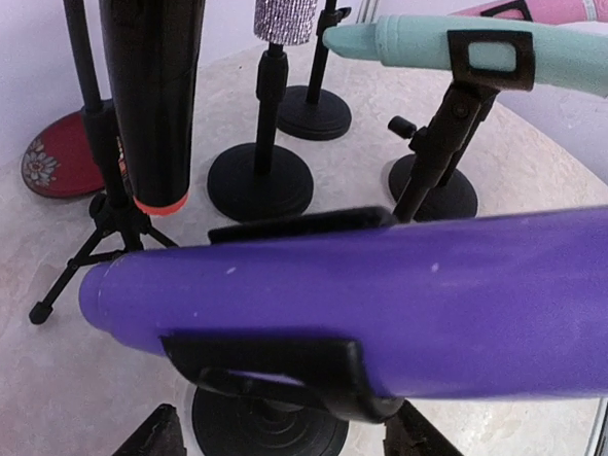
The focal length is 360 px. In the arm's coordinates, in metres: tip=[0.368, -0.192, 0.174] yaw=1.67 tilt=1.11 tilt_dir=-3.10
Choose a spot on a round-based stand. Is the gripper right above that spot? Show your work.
Round-based stand: pixel (259, 445)
Spot straight below the gripper: (284, 420)
Error right in the image ≈ 0.001 m
Error up in the image ≈ 0.007 m (measured parallel to the ground, though from here the point appears below the landing spot)
Image right, in the arm's axes = (cos(yaw), sin(yaw)) = (cos(1.67), sin(1.67)) = (-0.099, 0.995)
Image up, in the arm's axes = (-sin(yaw), cos(yaw)) = (-0.995, -0.099)
Move = error right × image right + error up × image up = 0.001 × (-0.099, 0.995) + 0.007 × (-0.995, -0.099) = (-0.007, 0.000) m
Goal = tip + move = (0.368, -0.192) + (-0.007, 0.000) = (0.361, -0.192) m
Distance to move = √((-0.007)² + 0.000²) = 0.007 m
Lined up (within 0.02 m)? 0.007 < 0.02, so yes
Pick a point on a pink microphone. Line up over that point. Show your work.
Pink microphone: pixel (553, 8)
Spot straight below the gripper: (284, 420)
Error right in the image ≈ 0.224 m
Error up in the image ≈ 0.252 m
Image right, in the arm's axes = (cos(yaw), sin(yaw)) = (cos(1.67), sin(1.67)) = (-0.099, 0.995)
Image up, in the arm's axes = (-sin(yaw), cos(yaw)) = (-0.995, -0.099)
Move = error right × image right + error up × image up = 0.224 × (-0.099, 0.995) + 0.252 × (-0.995, -0.099) = (-0.273, 0.198) m
Goal = tip + move = (0.368, -0.192) + (-0.273, 0.198) = (0.095, 0.006) m
Distance to move = √((-0.273)² + 0.198²) = 0.337 m
Lined up to begin with (within 0.02 m)? 0.337 ≥ 0.02, so no
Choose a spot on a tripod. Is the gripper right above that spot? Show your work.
Tripod: pixel (115, 213)
Spot straight below the gripper: (284, 420)
Error right in the image ≈ -0.108 m
Error up in the image ≈ 0.147 m
Image right, in the arm's axes = (cos(yaw), sin(yaw)) = (cos(1.67), sin(1.67)) = (-0.099, 0.995)
Image up, in the arm's axes = (-sin(yaw), cos(yaw)) = (-0.995, -0.099)
Move = error right × image right + error up × image up = -0.108 × (-0.099, 0.995) + 0.147 × (-0.995, -0.099) = (-0.136, -0.122) m
Goal = tip + move = (0.368, -0.192) + (-0.136, -0.122) = (0.232, -0.314) m
Distance to move = √((-0.136)² + (-0.122)²) = 0.183 m
Lined up (within 0.02 m)? 0.183 ≥ 0.02, so no
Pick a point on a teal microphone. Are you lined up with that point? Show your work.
Teal microphone: pixel (413, 41)
Spot straight below the gripper: (284, 420)
Error right in the image ≈ 0.067 m
Error up in the image ≈ 0.163 m
Image right, in the arm's axes = (cos(yaw), sin(yaw)) = (cos(1.67), sin(1.67)) = (-0.099, 0.995)
Image up, in the arm's axes = (-sin(yaw), cos(yaw)) = (-0.995, -0.099)
Move = error right × image right + error up × image up = 0.067 × (-0.099, 0.995) + 0.163 × (-0.995, -0.099) = (-0.169, 0.051) m
Goal = tip + move = (0.368, -0.192) + (-0.169, 0.051) = (0.199, -0.141) m
Distance to move = √((-0.169)² + 0.051²) = 0.177 m
Lined up (within 0.02 m)? 0.177 ≥ 0.02, so no
